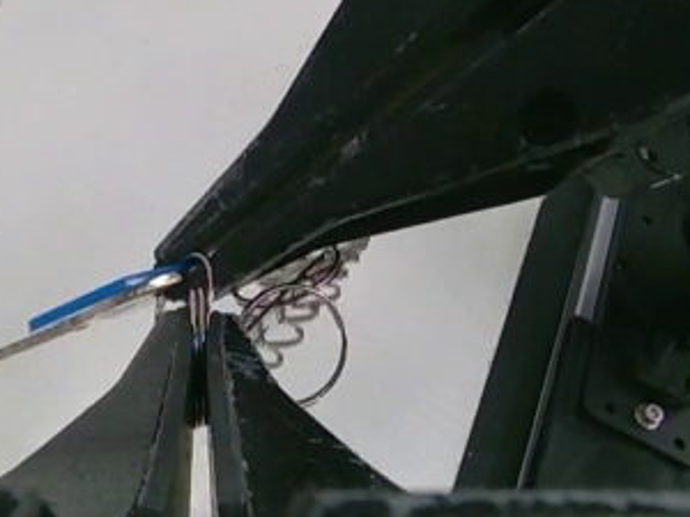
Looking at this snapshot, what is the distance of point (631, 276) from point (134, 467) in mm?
482

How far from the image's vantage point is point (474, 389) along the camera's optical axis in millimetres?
488

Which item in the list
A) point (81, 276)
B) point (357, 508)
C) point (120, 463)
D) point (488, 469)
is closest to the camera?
point (357, 508)

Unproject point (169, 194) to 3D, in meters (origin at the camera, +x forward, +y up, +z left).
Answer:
(0.482, 0.035, 0.096)

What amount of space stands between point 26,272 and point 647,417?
1.085ft

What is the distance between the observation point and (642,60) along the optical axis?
0.117 meters

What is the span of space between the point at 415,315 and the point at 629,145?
0.338 metres

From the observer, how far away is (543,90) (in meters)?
0.127

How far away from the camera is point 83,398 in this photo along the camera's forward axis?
408mm

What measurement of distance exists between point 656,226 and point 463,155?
42.6 centimetres

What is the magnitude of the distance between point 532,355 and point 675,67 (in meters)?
0.414

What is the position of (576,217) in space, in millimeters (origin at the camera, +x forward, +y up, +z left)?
(580, 26, -140)

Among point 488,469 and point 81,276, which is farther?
point 488,469

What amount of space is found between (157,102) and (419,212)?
364 mm

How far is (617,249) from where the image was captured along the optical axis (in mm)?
548

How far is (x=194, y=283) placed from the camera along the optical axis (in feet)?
0.535

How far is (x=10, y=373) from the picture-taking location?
1.315 feet

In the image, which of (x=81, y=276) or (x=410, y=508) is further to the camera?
(x=81, y=276)

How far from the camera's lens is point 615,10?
0.377 ft

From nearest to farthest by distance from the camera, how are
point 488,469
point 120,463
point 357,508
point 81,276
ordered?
1. point 357,508
2. point 120,463
3. point 81,276
4. point 488,469

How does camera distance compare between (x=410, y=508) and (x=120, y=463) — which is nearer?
(x=410, y=508)

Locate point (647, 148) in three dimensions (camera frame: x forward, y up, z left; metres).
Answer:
(0.165, 0.019, -0.052)

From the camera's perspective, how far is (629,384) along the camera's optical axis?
51.3 cm
